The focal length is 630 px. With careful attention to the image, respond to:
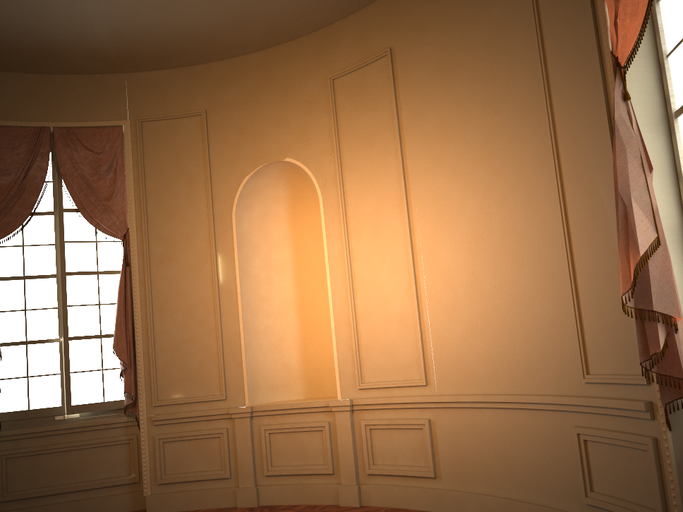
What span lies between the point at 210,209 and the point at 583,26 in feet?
12.4

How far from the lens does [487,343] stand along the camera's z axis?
442 centimetres

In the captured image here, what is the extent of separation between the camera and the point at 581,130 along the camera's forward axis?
3.54 m

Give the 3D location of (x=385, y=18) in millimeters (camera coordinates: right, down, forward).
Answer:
(376, -2011, 5382)

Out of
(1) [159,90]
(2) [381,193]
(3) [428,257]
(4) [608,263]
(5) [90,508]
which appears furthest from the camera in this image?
(1) [159,90]

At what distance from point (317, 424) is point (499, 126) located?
9.64 ft

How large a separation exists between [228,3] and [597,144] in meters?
3.39

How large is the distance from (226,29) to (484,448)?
4.21m

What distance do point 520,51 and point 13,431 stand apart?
5.39 meters

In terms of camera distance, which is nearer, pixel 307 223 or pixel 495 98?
pixel 495 98

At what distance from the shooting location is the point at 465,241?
182 inches

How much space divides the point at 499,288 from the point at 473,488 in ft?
4.93

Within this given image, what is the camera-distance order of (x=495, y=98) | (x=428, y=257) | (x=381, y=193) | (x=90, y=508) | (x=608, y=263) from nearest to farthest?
(x=608, y=263) < (x=495, y=98) < (x=428, y=257) < (x=381, y=193) < (x=90, y=508)

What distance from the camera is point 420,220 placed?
500 centimetres

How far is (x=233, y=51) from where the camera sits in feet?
20.2

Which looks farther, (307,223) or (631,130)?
(307,223)

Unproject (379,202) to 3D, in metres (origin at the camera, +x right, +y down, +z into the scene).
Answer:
(0.32, -0.46, 5.32)

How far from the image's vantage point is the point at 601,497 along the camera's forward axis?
346cm

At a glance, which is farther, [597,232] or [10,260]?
[10,260]

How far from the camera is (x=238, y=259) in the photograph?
19.6 feet

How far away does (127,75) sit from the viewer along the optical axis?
21.0 ft

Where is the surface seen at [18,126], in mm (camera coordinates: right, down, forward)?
(-3069, -1228, 6152)

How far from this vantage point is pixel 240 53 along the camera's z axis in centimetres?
621
